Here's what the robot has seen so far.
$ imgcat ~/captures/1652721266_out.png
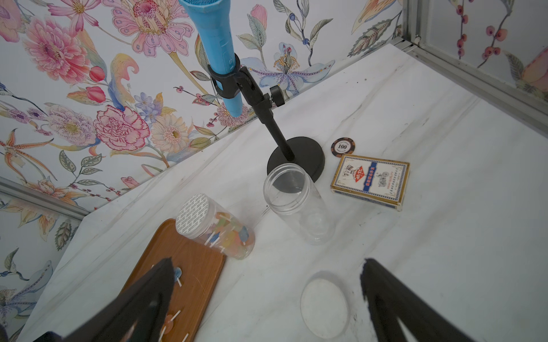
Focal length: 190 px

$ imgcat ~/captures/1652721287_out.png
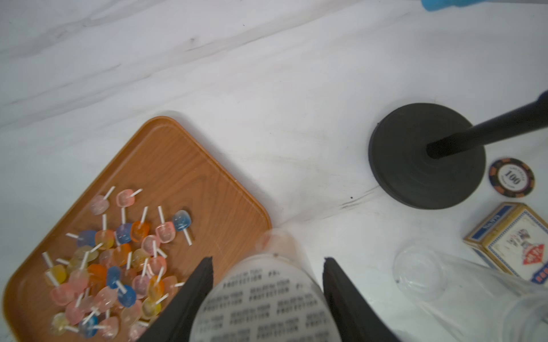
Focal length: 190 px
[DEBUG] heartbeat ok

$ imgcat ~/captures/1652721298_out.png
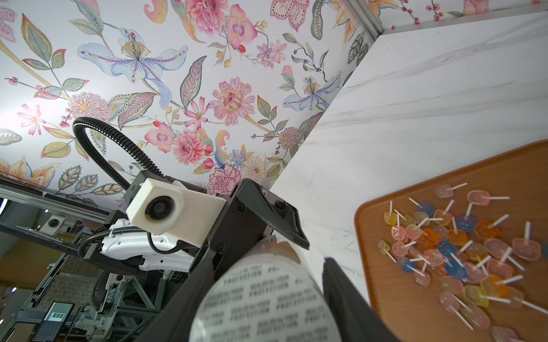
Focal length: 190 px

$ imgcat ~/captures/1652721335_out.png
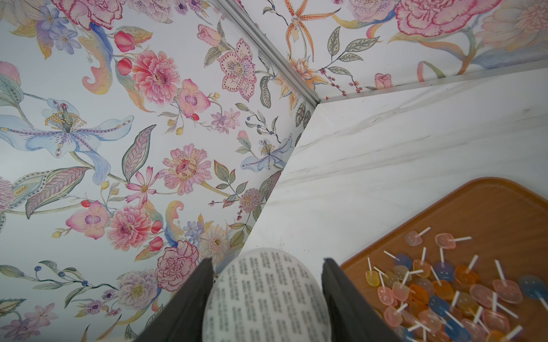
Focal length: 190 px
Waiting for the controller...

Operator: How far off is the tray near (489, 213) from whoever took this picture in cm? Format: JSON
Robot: {"estimate_cm": 27.0}
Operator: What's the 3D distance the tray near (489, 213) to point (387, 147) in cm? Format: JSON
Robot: {"estimate_cm": 20.2}
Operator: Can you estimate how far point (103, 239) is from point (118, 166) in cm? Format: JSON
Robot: {"estimate_cm": 19.6}
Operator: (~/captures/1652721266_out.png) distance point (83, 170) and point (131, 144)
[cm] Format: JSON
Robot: {"estimate_cm": 21.0}
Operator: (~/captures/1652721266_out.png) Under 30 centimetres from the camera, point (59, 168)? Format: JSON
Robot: {"estimate": false}
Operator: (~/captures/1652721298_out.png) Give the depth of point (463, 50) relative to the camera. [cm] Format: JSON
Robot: {"estimate_cm": 39.5}
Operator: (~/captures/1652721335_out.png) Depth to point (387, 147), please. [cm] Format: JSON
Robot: {"estimate_cm": 44.2}
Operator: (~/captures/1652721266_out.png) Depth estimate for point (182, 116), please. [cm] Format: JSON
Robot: {"estimate_cm": 52.8}
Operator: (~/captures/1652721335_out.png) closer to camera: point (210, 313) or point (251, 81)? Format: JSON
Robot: {"estimate": "point (210, 313)"}
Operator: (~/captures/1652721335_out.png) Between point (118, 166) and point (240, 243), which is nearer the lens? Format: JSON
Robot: {"estimate": "point (118, 166)"}
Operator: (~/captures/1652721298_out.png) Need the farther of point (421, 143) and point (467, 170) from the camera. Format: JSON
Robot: {"estimate": "point (421, 143)"}
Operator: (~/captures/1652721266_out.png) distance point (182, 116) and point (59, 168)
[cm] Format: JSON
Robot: {"estimate_cm": 44.9}
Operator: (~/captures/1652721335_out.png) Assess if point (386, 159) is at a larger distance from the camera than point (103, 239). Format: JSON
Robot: {"estimate": false}
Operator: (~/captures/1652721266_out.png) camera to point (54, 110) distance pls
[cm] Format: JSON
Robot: {"estimate_cm": 47.8}
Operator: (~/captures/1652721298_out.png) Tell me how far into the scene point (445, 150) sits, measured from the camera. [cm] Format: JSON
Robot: {"estimate_cm": 34.5}
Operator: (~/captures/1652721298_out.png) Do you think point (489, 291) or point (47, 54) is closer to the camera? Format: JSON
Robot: {"estimate": "point (489, 291)"}
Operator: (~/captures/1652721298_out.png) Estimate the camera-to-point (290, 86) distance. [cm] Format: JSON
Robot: {"estimate_cm": 69.7}
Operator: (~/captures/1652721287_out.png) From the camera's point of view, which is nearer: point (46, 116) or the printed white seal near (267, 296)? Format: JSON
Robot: {"estimate": "printed white seal near (267, 296)"}
